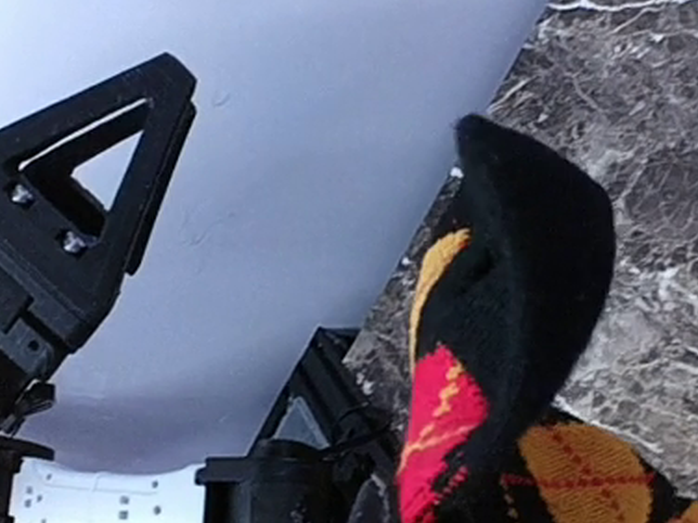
- I want the depth gap: how far behind the surface at <281, 486> is the surface at <322, 340>? Reply in plain English.
- Roughly 0.247 meters farther from the camera.
- If I'm looking through this camera, how far away is the surface at <179, 115>? Reply in plain English.
- Somewhere near 0.192 meters.
- Calculate the distance from the surface at <281, 486> to the surface at <173, 342>. Reply in plain English.
- ~0.248 meters
- Is the surface at <312, 258> nearer than 0.79 meters to the camera or not? Return a boolean.
- true
- need distance the surface at <312, 258> to the surface at <12, 127>
Reply in plain English.
- Best guess: 0.407 meters.
